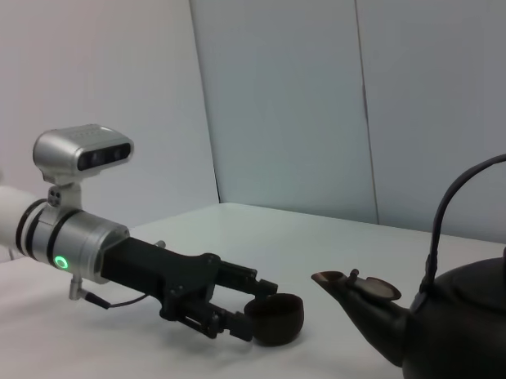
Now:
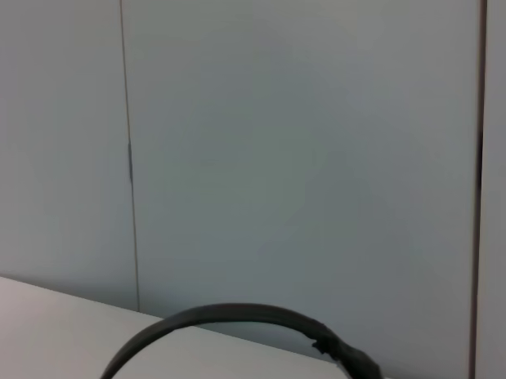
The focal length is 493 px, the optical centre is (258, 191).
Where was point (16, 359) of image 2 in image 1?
[301, 253]
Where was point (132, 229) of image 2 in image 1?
[369, 157]
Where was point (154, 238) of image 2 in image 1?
[389, 163]
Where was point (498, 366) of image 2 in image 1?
out of view
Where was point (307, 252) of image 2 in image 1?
out of view
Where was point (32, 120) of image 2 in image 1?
[279, 78]
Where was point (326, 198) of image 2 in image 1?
out of view
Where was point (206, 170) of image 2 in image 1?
[436, 98]
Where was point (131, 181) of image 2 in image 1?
[365, 117]
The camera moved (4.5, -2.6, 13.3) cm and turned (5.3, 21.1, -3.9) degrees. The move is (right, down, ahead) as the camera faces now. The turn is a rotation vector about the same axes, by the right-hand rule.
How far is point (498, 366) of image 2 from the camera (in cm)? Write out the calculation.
Same point in image 1: out of view, so can't triangulate
Estimated depth ≈ 42.2 cm
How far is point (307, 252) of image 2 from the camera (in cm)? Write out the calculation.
Same point in image 1: out of view, so can't triangulate
Estimated depth ≈ 50.3 cm
